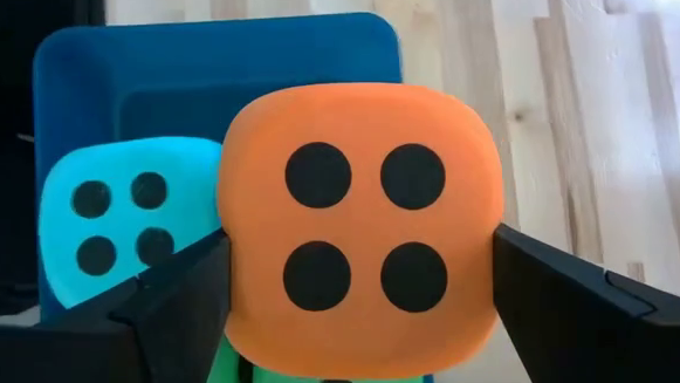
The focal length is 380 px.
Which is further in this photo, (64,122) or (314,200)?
(64,122)

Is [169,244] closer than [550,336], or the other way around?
[550,336]

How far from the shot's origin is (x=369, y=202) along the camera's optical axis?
0.097 meters

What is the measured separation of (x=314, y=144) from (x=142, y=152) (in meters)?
0.110

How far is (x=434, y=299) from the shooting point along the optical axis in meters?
0.097

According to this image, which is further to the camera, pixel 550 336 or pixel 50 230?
pixel 50 230

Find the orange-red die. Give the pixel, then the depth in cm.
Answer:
(363, 226), 9.6 cm

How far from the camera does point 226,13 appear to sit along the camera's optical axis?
0.261 m

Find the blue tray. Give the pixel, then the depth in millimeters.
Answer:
[217, 67], 237 millimeters

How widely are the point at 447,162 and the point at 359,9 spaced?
0.690 ft

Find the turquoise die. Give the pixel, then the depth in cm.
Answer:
(135, 219), 16.6 cm

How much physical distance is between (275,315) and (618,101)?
1.003 feet

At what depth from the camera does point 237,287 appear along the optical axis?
95 millimetres

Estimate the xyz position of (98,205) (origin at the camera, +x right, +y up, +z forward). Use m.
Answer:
(-0.107, -0.006, 0.166)

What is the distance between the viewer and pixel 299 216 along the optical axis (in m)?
0.096

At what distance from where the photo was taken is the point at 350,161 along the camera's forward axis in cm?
9.8

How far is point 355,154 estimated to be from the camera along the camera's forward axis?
98mm

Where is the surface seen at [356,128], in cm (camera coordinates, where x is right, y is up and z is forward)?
(0.4, 1.6, 9.9)

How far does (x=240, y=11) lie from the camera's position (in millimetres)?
262

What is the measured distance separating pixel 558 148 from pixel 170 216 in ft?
0.853
